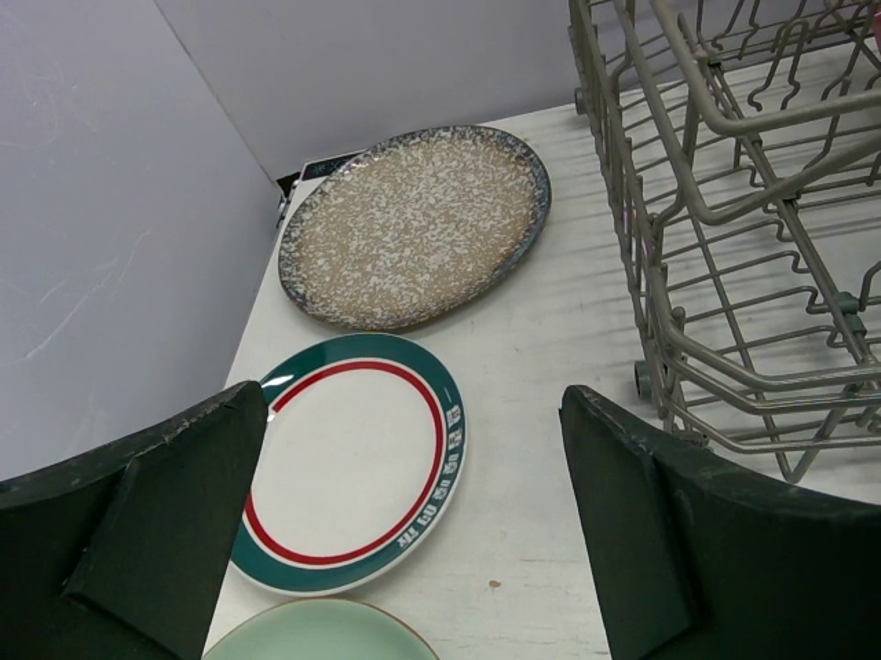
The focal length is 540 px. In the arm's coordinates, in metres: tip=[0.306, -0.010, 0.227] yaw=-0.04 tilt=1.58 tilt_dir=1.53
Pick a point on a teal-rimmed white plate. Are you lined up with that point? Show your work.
Teal-rimmed white plate: pixel (351, 461)
Where the gripper would land if lowered vertically: (524, 597)
Error right in the picture ≈ -0.115 m
Error up in the picture ≈ 0.097 m
Picture right, in the arm's axes = (cos(yaw), sin(yaw)) = (cos(-0.04), sin(-0.04)) = (0.999, -0.040)
Picture up, in the arm's axes = (-sin(yaw), cos(yaw)) = (0.040, 0.999)
Move = error right × picture right + error up × picture up = -0.115 × (0.999, -0.040) + 0.097 × (0.040, 0.999) = (-0.111, 0.102) m
New position = tip + move = (0.306, -0.010) + (-0.111, 0.102) = (0.195, 0.092) m
Length of the move = √((-0.111)² + 0.102²) = 0.151 m
Lined up (within 0.02 m)? 0.151 ≥ 0.02, so no
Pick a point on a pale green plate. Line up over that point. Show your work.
Pale green plate: pixel (324, 637)
Where the gripper would land if lowered vertically: (524, 597)
Error right in the picture ≈ -0.117 m
Error up in the picture ≈ -0.019 m
Picture right, in the arm's axes = (cos(yaw), sin(yaw)) = (cos(-0.04), sin(-0.04)) = (0.999, -0.040)
Picture up, in the arm's axes = (-sin(yaw), cos(yaw)) = (0.040, 0.999)
Move = error right × picture right + error up × picture up = -0.117 × (0.999, -0.040) + (-0.019) × (0.040, 0.999) = (-0.118, -0.014) m
New position = tip + move = (0.306, -0.010) + (-0.118, -0.014) = (0.188, -0.024) m
Length of the move = √((-0.118)² + (-0.014)²) = 0.119 m
Already lined up (within 0.02 m)? 0.119 ≥ 0.02, so no
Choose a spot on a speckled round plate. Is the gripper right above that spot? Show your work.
Speckled round plate: pixel (415, 227)
Where the gripper would land if lowered vertically: (524, 597)
Error right in the picture ≈ -0.072 m
Error up in the picture ≈ 0.336 m
Picture right, in the arm's axes = (cos(yaw), sin(yaw)) = (cos(-0.04), sin(-0.04)) = (0.999, -0.040)
Picture up, in the arm's axes = (-sin(yaw), cos(yaw)) = (0.040, 0.999)
Move = error right × picture right + error up × picture up = -0.072 × (0.999, -0.040) + 0.336 × (0.040, 0.999) = (-0.058, 0.339) m
New position = tip + move = (0.306, -0.010) + (-0.058, 0.339) = (0.248, 0.329) m
Length of the move = √((-0.058)² + 0.339²) = 0.344 m
Lined up (within 0.02 m)? 0.344 ≥ 0.02, so no
